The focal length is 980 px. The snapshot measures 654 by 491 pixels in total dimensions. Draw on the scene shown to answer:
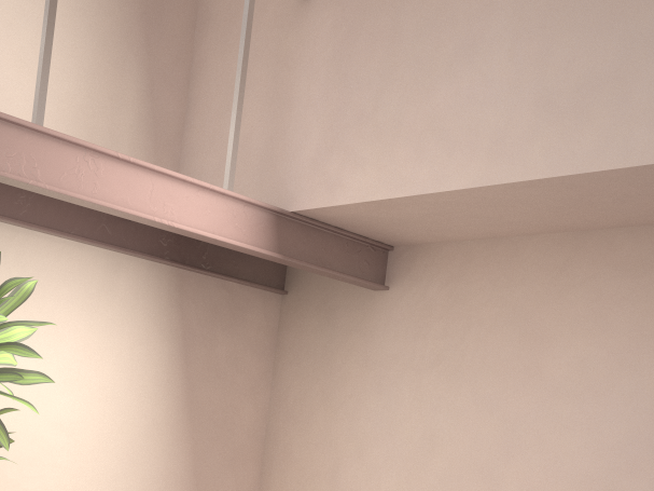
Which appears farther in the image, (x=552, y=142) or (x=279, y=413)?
(x=279, y=413)

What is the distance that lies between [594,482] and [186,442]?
6.43 ft

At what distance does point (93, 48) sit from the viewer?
459 centimetres

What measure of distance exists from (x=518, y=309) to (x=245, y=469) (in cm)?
169

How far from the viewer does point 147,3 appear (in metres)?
4.83

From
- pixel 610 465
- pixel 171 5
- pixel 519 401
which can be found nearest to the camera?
pixel 610 465

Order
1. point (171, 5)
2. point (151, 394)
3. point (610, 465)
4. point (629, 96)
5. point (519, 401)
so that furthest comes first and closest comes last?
point (171, 5)
point (151, 394)
point (519, 401)
point (610, 465)
point (629, 96)

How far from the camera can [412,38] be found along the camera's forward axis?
3992mm

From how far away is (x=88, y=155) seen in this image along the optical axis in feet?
11.8

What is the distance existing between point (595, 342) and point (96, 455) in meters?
2.21

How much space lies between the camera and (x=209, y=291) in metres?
4.85

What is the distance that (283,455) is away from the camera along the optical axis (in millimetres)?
4923

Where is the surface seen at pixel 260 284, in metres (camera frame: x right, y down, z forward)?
(-0.34, 0.20, 5.03)

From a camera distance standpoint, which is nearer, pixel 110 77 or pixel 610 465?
pixel 610 465

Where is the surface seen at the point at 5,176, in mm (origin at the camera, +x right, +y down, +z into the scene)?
(-1069, -225, 3308)

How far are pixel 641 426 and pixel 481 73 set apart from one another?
1.42 metres

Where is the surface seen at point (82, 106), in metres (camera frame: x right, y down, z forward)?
(-1.10, -0.61, 4.52)

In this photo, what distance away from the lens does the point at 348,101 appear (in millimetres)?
4160

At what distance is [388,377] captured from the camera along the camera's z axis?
4.57 meters

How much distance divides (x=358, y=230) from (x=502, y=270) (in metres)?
0.67

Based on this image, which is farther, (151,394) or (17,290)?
(151,394)

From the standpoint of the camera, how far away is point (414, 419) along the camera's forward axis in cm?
440

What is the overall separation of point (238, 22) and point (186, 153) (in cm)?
64
